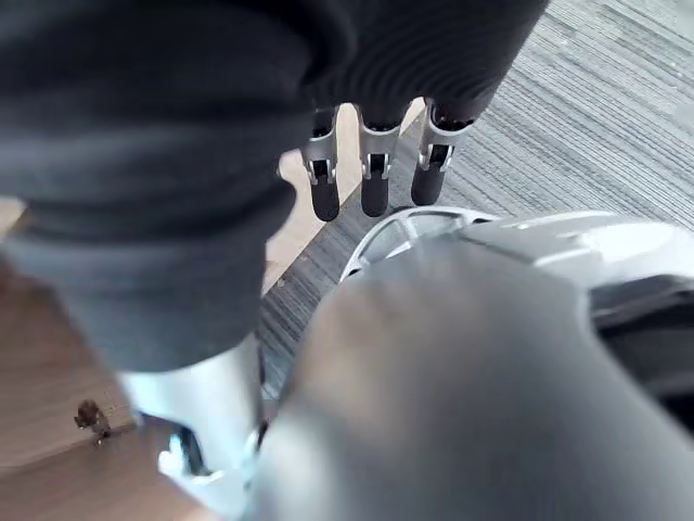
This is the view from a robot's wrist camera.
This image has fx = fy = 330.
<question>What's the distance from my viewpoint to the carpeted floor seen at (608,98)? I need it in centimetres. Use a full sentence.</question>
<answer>From the viewpoint of this photo, the carpeted floor seen at (608,98) is 53.0 centimetres away.</answer>
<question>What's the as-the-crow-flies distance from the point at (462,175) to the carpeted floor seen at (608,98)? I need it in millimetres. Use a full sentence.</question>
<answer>From the point at (462,175) to the carpeted floor seen at (608,98) it is 252 millimetres.</answer>
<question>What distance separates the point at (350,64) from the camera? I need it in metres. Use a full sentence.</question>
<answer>Relative to the camera, the point at (350,64) sits at a depth of 0.066 metres.</answer>
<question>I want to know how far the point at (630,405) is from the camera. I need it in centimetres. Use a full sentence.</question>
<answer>The point at (630,405) is at a depth of 9.1 centimetres.</answer>
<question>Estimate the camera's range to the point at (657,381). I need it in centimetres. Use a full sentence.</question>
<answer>Measured from the camera, the point at (657,381) is 10.3 centimetres away.</answer>
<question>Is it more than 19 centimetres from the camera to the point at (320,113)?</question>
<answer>no</answer>
